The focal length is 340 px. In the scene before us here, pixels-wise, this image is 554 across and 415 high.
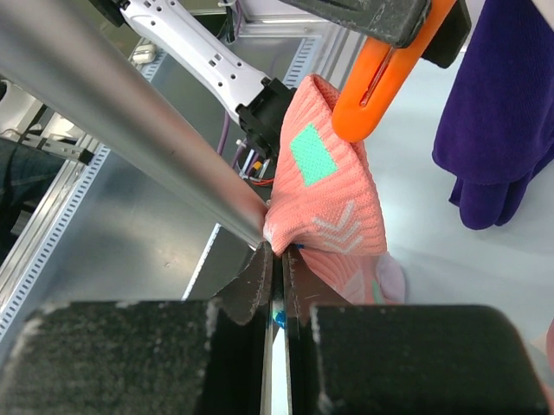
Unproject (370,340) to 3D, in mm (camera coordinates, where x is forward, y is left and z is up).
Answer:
(34, -9, -13)

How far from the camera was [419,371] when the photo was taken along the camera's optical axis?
0.106 ft

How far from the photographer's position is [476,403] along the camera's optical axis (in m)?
0.032

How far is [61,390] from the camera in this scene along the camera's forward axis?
32mm

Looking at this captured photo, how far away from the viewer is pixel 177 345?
0.113ft

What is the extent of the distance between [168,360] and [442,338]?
0.028 meters

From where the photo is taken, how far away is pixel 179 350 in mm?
34

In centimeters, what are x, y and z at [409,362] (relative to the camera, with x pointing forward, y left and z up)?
(3.3, -1.3, -1.5)

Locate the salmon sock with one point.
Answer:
(333,198)

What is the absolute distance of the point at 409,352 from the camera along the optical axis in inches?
1.31

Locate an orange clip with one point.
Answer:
(385, 73)

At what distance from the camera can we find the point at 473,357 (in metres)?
0.033

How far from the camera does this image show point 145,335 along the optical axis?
0.035m

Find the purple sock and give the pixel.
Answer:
[511,104]
